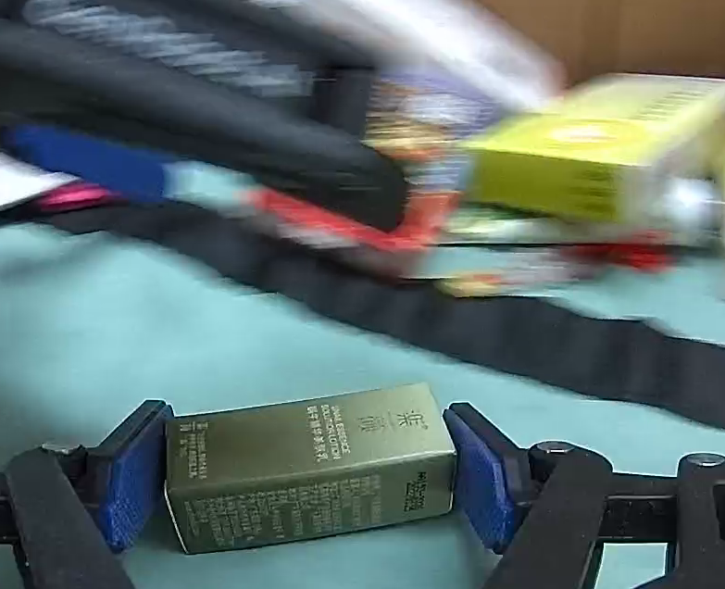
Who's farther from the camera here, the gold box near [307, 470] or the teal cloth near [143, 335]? the teal cloth
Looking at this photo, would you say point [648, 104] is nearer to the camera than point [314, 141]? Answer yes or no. no
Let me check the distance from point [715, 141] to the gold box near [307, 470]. 20.0 cm
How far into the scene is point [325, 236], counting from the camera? 22.4 cm
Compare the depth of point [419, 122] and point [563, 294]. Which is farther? point [419, 122]
